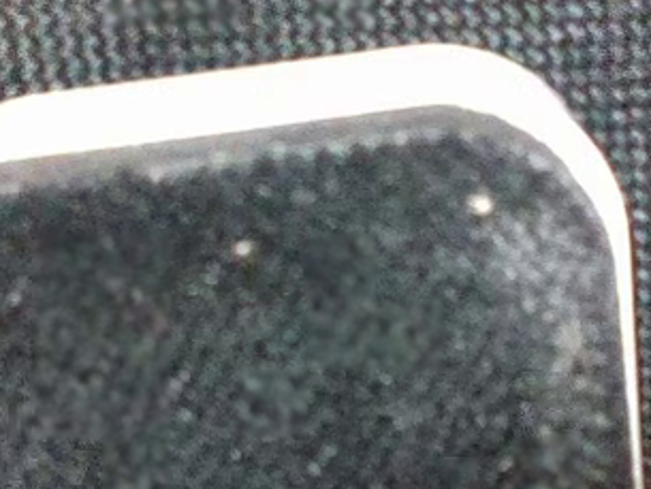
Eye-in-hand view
Seen from the camera, the spot at pixel (220,472) lies at a depth of 3.6 inches.
The scene depth at the spot at pixel (316,357) is 3.6 inches.
The 3D distance between the spot at pixel (316,357) and the spot at pixel (56,295) comes to 0.7 inches.
In camera coordinates, the spot at pixel (573,287) has a depth of 3.5 inches.
The camera sees the spot at pixel (18,216) at a depth of 3.5 inches.
